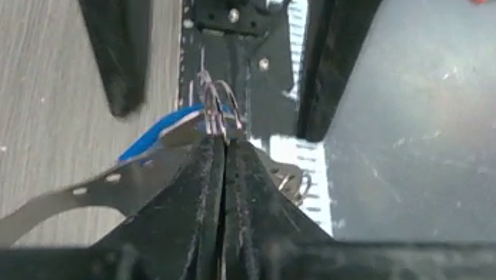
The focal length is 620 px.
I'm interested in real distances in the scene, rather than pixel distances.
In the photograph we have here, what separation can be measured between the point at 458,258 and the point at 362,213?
497mm

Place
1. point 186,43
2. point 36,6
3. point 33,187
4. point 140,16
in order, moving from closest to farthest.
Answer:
point 140,16
point 33,187
point 36,6
point 186,43

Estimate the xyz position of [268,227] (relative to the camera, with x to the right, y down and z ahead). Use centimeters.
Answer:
(0.3, 1.2, 9.0)

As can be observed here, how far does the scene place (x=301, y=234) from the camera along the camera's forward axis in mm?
88

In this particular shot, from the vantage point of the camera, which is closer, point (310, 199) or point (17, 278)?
point (17, 278)

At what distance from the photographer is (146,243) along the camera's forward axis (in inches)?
3.34

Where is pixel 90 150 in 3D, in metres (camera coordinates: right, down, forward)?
(-0.120, 0.008, 0.469)

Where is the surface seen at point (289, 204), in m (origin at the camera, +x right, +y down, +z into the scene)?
(0.007, 0.010, 0.102)

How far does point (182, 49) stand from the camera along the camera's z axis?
541 mm

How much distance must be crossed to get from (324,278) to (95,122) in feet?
1.522

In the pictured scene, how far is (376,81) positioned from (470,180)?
12.4cm

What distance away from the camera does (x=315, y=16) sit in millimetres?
118

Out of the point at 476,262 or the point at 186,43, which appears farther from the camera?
the point at 186,43

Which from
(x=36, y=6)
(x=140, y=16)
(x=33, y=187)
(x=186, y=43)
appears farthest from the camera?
(x=186, y=43)

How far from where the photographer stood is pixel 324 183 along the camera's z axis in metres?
0.524

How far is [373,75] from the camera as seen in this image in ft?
1.964

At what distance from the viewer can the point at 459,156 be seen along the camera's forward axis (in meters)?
0.586

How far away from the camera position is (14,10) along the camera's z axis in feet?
1.646

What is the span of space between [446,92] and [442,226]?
0.487ft

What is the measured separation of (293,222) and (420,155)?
0.501 m

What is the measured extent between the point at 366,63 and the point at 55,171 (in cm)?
31.3

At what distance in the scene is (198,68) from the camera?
0.537 m

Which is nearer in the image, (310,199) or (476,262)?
(476,262)
